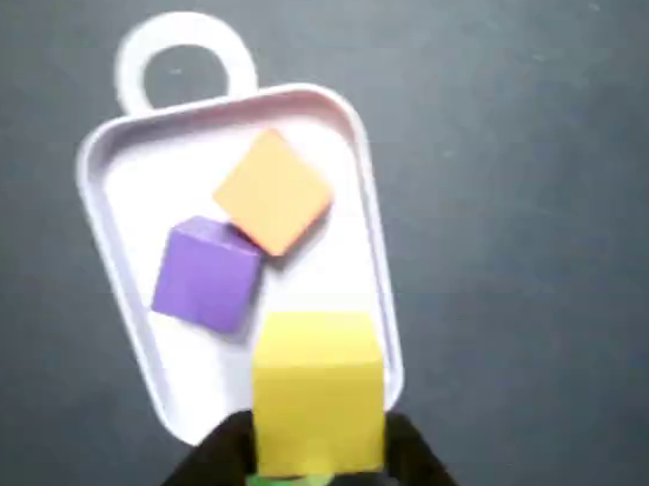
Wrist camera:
The estimated depth of point column 424, row 122 from the camera is 12.8 cm.
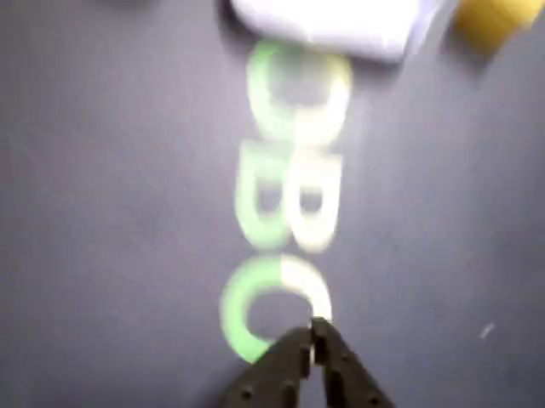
The estimated depth of the green lettering @ column 283, row 168 from the camera is 13.0 cm.
